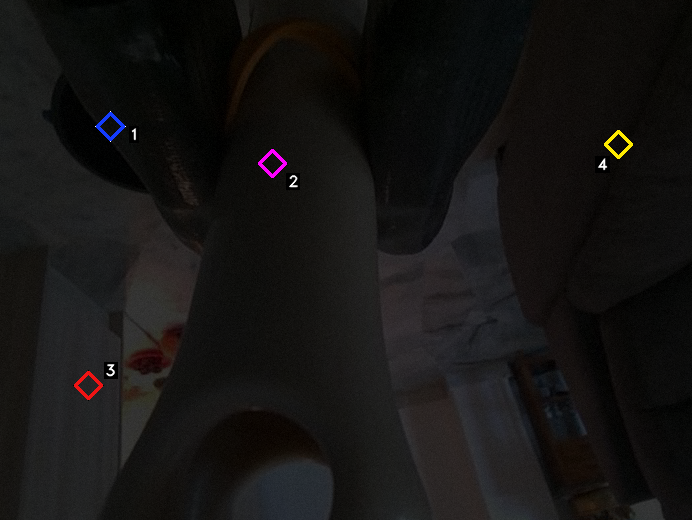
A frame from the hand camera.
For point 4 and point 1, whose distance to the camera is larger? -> Point 4 is farther.
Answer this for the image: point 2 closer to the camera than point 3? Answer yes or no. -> yes
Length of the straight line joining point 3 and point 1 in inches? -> Looks like 59.1 inches.
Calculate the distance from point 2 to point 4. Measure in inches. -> Around 28.0 inches.
